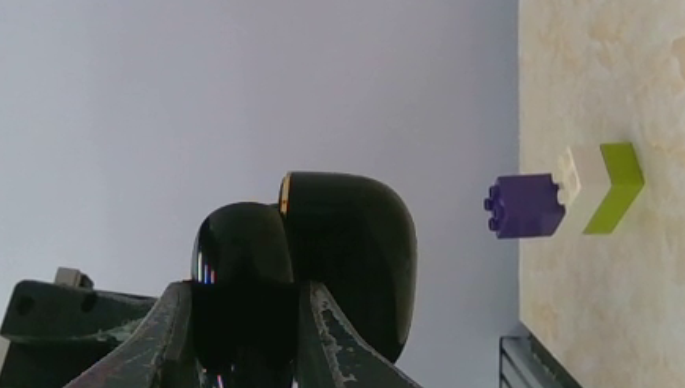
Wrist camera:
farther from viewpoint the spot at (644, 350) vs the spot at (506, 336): The spot at (506, 336)
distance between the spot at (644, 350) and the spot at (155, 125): 0.534 m
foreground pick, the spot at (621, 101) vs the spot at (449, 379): The spot at (621, 101)
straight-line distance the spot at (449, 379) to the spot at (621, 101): 0.436 m
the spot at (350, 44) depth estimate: 0.746 m
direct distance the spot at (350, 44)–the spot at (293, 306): 0.639 m
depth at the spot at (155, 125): 0.751 m
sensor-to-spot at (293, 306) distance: 0.134 m
